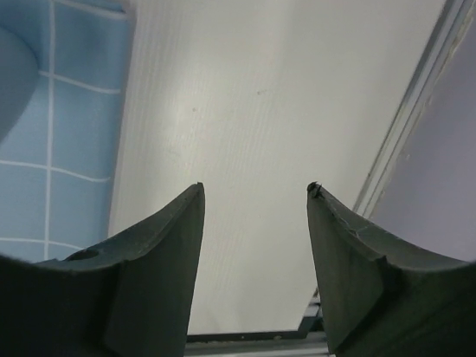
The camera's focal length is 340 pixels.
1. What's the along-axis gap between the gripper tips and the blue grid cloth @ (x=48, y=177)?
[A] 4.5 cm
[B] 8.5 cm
B
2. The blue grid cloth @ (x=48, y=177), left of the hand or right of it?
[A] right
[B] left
B
